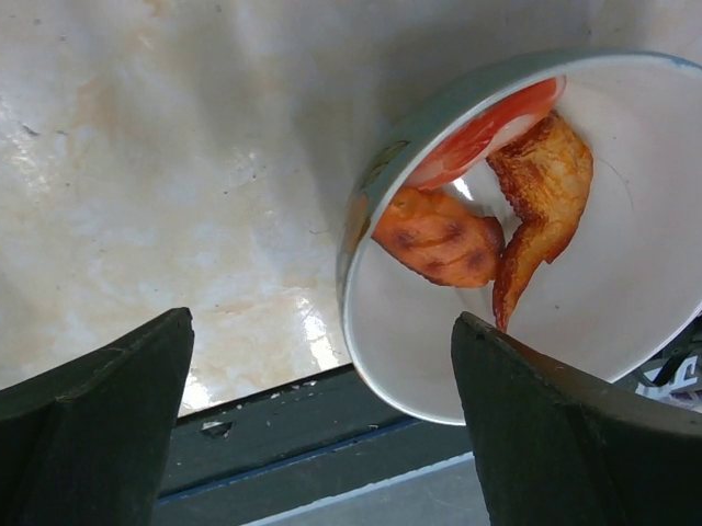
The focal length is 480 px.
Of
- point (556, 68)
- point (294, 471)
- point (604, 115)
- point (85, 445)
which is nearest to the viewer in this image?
point (85, 445)

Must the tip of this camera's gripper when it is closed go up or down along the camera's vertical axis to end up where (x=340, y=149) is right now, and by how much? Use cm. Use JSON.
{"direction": "up", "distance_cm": 6.9}

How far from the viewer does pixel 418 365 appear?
217mm

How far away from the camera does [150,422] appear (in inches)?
4.35

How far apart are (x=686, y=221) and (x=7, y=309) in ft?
0.989

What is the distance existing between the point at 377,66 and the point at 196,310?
145 mm

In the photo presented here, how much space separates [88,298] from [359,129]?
0.497 ft

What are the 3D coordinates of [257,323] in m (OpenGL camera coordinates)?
(-0.051, -0.033, -0.251)

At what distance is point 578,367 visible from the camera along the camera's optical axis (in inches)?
8.86

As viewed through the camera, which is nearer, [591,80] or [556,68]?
[556,68]

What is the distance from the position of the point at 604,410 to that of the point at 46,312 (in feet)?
0.775

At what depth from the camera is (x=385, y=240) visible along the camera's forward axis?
0.696 ft

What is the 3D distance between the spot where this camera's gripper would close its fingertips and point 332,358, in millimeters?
135

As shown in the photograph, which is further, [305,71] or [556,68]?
[305,71]

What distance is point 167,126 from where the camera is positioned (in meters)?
0.186

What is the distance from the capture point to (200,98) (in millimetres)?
183

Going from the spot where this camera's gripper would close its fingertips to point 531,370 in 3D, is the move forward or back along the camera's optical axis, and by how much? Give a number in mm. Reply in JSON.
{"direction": "back", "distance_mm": 51}

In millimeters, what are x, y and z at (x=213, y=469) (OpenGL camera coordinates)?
(-92, -137, -307)

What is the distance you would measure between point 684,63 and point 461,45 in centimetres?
8.2

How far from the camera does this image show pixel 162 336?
0.393 feet

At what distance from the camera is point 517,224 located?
0.238 meters

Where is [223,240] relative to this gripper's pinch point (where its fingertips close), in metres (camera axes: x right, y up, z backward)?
(-0.050, 0.030, -0.071)

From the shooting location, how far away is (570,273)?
0.773ft

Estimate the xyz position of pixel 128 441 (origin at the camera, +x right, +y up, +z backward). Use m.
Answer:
(-0.048, -0.038, -0.098)

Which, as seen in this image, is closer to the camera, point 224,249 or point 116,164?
point 116,164

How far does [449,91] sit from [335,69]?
0.175 feet

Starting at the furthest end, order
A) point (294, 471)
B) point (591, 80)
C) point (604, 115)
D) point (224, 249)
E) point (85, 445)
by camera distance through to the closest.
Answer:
point (294, 471), point (224, 249), point (604, 115), point (591, 80), point (85, 445)
